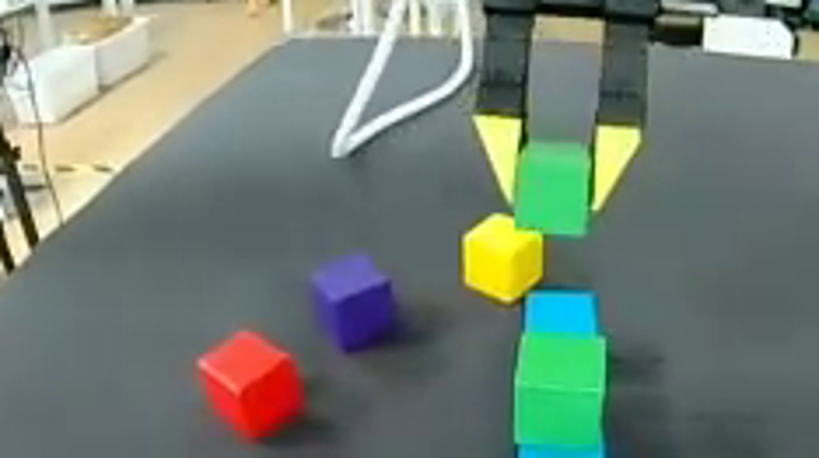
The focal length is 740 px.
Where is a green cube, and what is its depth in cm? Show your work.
Pixel: (558, 365)
Endpoints: (560, 333), (560, 445)
Span in the image = 445 - 333 = 112 px
Real span ≈ 3.9 cm
Distance from the camera = focal length * real span / span in the image = 740 * 3.9 / 112 = 25.8 cm
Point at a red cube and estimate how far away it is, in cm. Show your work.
Pixel: (246, 375)
Endpoints: (227, 343), (282, 425)
Span in the image = sqrt((282 - 227)^2 + (425 - 343)^2) = 99 px
Real span ≈ 4.1 cm
Distance from the camera = focal length * real span / span in the image = 740 * 4.1 / 99 = 30.6 cm
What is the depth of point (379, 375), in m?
0.331
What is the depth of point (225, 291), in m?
0.381
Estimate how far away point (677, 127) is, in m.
0.571
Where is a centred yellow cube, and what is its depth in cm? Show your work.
Pixel: (495, 249)
Endpoints: (466, 237), (538, 280)
Span in the image = sqrt((538 - 466)^2 + (280 - 237)^2) = 84 px
Real span ≈ 4.4 cm
Distance from the camera = focal length * real span / span in the image = 740 * 4.4 / 84 = 38.8 cm
